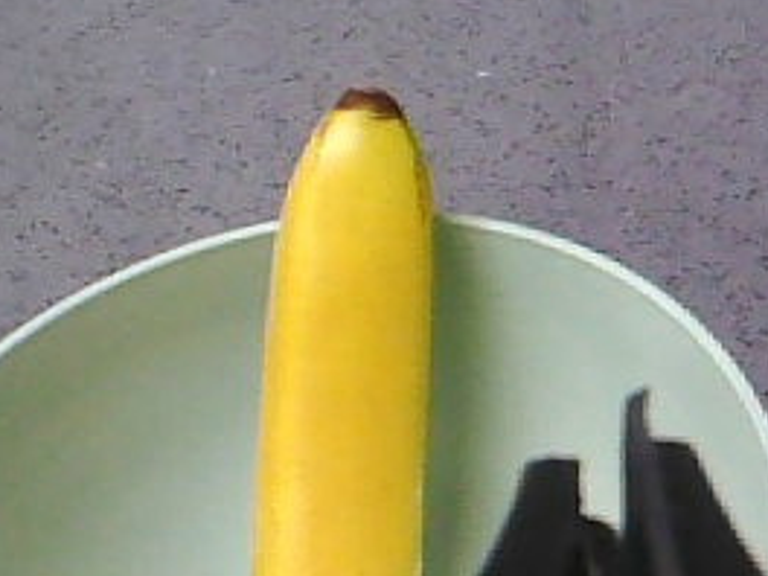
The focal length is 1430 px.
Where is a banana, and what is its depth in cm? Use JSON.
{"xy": [353, 254], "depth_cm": 33.1}
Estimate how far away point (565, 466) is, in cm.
11.0
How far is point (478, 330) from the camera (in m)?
0.370
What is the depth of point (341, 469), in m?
0.323
